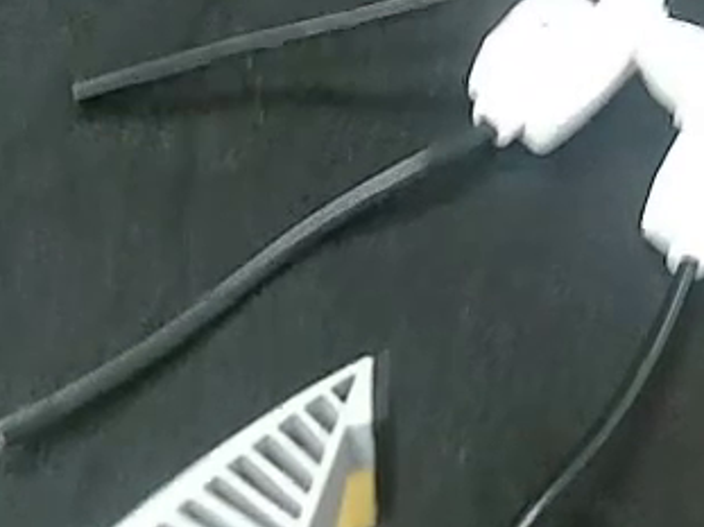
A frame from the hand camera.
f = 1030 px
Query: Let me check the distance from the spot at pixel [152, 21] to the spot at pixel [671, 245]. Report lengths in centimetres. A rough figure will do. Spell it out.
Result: Thirteen centimetres
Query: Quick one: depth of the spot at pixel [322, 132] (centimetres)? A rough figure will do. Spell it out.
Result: Twenty-four centimetres
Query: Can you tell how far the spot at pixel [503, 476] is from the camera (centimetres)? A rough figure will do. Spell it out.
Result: Twenty-two centimetres
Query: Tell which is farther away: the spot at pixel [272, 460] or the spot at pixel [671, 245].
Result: The spot at pixel [671, 245]
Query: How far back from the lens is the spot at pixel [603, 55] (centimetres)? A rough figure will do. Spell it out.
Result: Twenty-four centimetres
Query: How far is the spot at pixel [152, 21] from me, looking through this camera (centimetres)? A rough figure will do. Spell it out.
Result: Twenty-five centimetres
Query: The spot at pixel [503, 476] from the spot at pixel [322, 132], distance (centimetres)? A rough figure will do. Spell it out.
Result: Nine centimetres
